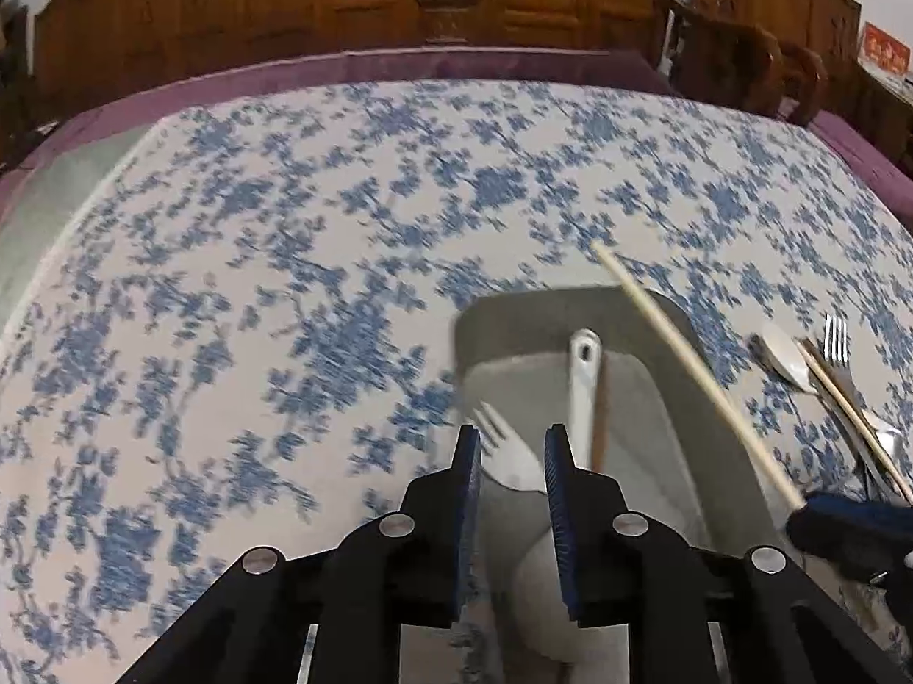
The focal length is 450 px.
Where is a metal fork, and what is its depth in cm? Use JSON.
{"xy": [508, 461], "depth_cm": 21.9}
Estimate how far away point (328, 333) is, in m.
0.259
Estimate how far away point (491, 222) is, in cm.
34.2
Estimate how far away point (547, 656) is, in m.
0.159
